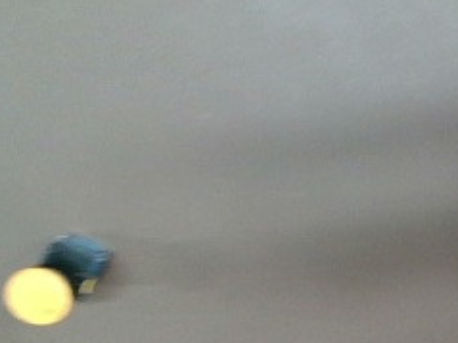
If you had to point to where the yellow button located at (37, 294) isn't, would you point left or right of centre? right
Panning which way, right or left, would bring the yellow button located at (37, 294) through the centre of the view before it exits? left
